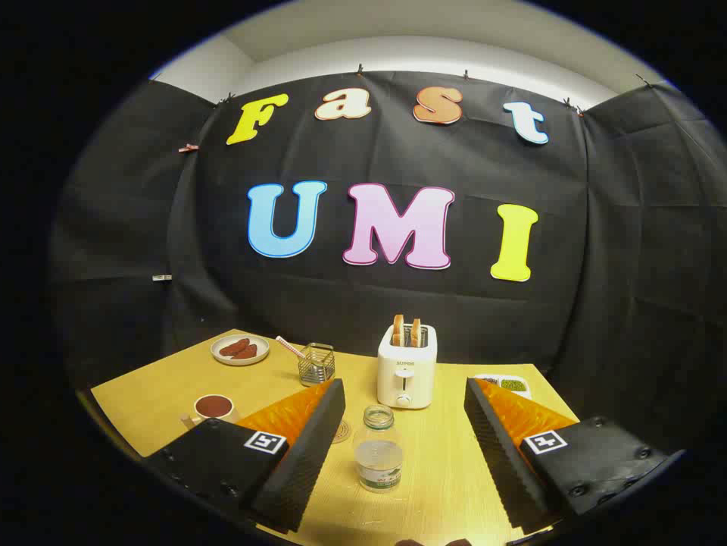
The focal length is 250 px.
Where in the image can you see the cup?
(213,409)

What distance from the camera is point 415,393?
43.2cm

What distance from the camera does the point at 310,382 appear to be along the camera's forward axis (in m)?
0.54

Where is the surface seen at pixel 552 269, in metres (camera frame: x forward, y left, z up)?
(0.680, -0.646, 0.021)

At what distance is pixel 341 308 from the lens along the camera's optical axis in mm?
827

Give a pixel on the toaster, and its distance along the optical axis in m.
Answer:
(407, 368), 0.430 m

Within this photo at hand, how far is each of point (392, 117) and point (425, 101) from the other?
0.524 ft

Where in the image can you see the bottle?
(379, 449)

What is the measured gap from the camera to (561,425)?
0.06m

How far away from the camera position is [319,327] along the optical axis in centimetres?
84.9

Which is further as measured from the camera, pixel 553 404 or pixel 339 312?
pixel 339 312

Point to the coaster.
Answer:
(341, 431)

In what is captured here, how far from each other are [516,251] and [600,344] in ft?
1.68

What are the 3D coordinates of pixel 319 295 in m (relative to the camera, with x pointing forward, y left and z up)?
(0.838, 0.150, -0.085)

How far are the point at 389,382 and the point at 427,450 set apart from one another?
173 mm

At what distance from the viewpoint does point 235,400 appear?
43.2 cm

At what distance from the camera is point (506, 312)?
2.370 feet

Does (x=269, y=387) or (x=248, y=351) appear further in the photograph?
(x=248, y=351)

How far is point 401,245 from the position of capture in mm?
773

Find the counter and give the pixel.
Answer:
(440, 470)

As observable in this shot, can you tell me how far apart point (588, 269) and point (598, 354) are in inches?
14.36
